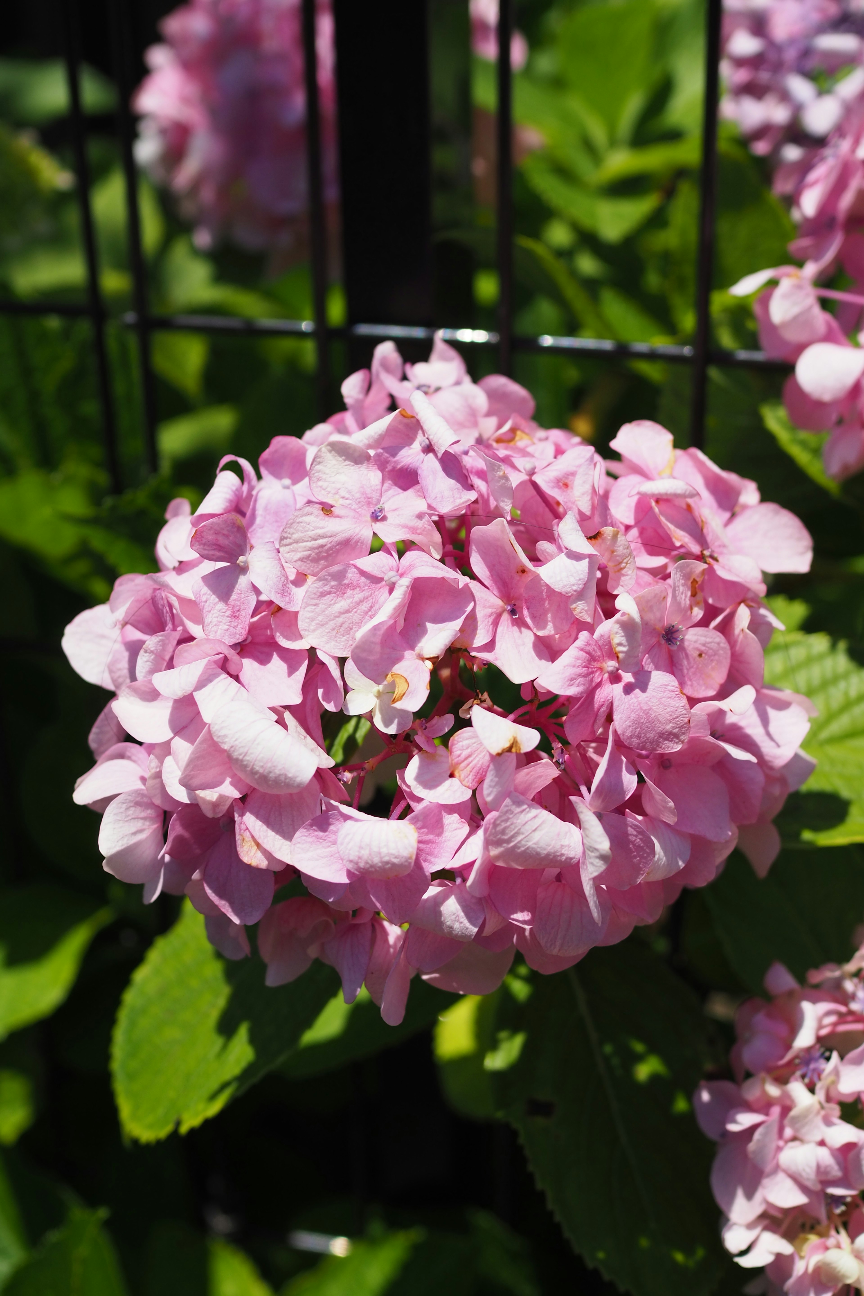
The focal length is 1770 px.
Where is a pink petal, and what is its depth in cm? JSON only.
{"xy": [262, 748], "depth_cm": 36.1}
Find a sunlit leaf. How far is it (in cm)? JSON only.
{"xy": [202, 1029], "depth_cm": 49.3}
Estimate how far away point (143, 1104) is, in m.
0.49
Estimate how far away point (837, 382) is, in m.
0.45
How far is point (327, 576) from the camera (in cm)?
37.6
